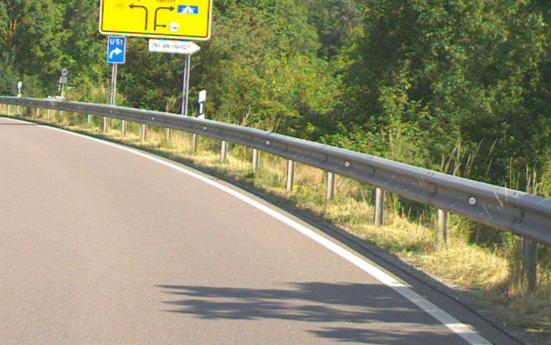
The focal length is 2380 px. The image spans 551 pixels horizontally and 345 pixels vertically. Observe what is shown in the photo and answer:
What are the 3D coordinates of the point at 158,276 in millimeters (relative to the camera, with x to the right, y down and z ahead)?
(-893, 783, 18095)

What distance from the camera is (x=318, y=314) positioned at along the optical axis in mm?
15402

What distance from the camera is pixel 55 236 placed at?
22.1m

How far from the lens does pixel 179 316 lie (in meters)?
15.0

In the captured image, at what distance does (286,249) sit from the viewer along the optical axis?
2091cm

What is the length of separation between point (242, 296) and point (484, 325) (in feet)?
7.56

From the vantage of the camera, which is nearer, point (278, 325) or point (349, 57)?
point (278, 325)

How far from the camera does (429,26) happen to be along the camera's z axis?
1905 inches

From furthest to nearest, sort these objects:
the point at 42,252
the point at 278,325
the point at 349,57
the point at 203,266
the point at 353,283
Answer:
1. the point at 349,57
2. the point at 42,252
3. the point at 203,266
4. the point at 353,283
5. the point at 278,325

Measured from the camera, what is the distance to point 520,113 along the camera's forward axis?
30.7 m

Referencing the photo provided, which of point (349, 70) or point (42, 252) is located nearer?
point (42, 252)

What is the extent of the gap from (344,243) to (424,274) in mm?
3269

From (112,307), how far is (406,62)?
3481cm

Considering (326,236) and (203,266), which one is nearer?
(203,266)

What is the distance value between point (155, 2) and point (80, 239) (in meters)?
46.7

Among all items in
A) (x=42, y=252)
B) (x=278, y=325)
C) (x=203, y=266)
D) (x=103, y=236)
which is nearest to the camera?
(x=278, y=325)

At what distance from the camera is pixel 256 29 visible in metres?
74.0

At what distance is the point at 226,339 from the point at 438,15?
34191mm

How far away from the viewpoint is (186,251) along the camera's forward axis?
20.4 metres

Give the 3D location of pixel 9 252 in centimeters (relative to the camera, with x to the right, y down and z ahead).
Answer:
(-225, 67, 2013)

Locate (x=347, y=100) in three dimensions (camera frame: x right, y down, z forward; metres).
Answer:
(1.67, -1.66, 55.43)

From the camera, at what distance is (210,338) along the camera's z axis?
13943mm

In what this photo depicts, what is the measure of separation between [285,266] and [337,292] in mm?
2051
